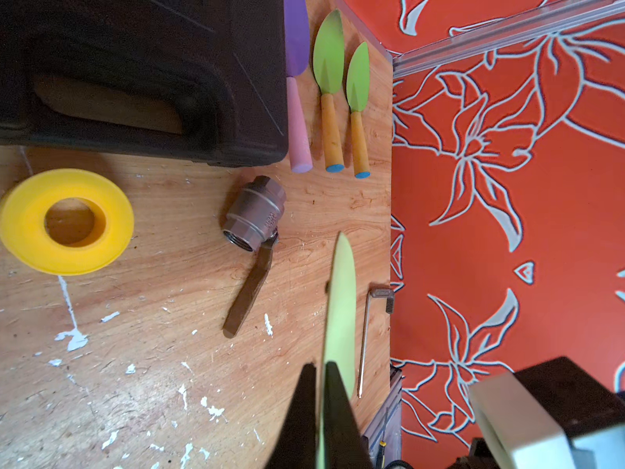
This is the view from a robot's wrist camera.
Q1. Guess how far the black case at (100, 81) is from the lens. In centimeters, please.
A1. 16.3 cm

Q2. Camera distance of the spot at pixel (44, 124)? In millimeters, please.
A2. 125 mm

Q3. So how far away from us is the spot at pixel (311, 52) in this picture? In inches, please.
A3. 13.7 in

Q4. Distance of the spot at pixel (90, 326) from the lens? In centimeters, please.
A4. 18.3 cm

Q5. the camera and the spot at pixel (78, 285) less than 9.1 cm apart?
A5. no

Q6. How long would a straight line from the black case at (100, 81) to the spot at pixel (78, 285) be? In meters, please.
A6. 0.123 m

